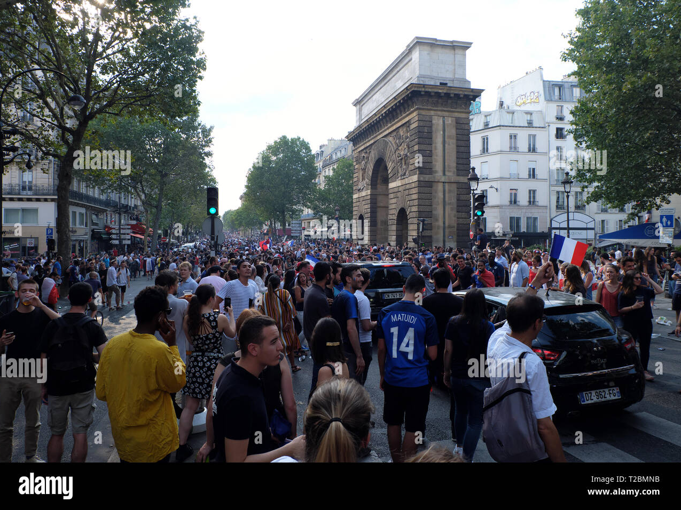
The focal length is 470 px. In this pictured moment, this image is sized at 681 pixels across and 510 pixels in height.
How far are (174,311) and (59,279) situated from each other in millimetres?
12172

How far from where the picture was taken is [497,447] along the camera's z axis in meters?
2.82

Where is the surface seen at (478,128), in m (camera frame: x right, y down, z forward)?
(16.72, -15.33, 56.99)

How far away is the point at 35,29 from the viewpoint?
50.2 ft

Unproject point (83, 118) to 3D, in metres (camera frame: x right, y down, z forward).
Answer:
(-9.49, -5.03, 17.33)

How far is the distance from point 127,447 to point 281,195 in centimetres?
7699

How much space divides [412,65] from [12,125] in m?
26.5

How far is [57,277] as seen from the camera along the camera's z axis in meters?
14.5

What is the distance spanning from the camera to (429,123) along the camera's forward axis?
1306 inches

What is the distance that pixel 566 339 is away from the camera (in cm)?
520

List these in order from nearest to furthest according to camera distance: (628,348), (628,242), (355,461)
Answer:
(355,461) → (628,348) → (628,242)

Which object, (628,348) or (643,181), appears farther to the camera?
(643,181)

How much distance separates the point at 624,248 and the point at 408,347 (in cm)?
4366

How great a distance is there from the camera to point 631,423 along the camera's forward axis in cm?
565

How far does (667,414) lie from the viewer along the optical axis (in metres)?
5.91

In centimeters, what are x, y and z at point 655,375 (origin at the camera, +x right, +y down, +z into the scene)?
(507, 195, 760)

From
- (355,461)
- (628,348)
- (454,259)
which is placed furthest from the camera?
(454,259)

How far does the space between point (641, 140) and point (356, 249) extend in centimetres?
1761

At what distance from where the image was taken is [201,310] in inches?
204

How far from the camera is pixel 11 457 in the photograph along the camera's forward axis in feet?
14.8

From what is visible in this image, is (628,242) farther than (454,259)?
Yes

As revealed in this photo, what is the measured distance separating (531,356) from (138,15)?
16.8 meters

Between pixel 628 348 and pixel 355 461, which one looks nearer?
pixel 355 461
